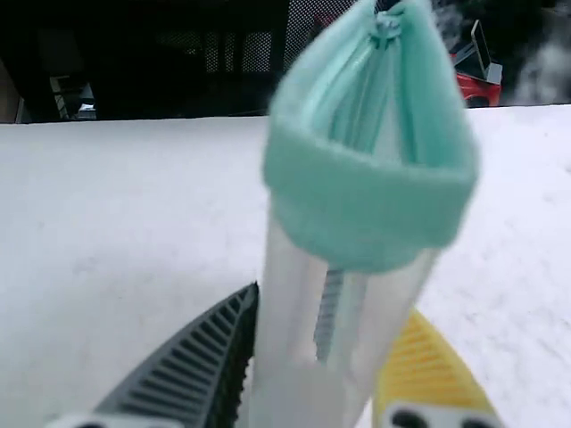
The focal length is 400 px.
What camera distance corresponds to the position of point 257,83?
24.93 inches

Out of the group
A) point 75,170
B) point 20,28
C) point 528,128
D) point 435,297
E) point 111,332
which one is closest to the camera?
point 111,332

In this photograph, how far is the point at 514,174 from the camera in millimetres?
494

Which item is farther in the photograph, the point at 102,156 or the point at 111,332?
the point at 102,156

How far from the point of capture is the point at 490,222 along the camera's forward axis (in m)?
0.420

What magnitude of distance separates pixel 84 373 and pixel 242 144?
30.0cm

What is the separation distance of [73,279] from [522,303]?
369mm

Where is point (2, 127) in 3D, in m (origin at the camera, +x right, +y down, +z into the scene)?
(-0.323, -0.100, 0.457)

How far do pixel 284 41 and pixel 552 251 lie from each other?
436mm

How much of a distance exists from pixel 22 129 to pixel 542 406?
1.829ft

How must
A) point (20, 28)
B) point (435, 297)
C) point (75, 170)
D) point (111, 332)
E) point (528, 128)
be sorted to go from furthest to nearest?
point (20, 28)
point (528, 128)
point (75, 170)
point (435, 297)
point (111, 332)

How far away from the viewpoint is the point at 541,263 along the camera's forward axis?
382mm

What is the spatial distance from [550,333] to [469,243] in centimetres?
10.2

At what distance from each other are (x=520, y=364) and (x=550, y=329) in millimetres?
51

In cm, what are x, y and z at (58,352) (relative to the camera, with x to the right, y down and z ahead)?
(-15.3, 9.2, 27.1)

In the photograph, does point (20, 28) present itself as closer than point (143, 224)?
No

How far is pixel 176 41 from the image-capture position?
1.840 feet

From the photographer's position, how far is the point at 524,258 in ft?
1.262

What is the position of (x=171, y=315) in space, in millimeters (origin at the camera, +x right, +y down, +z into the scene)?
(-86, 75, 301)

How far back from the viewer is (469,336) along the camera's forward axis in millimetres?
313

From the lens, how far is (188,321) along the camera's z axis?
0.976 ft

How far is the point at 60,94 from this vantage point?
1.702 meters

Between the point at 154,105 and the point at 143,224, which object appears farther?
the point at 154,105
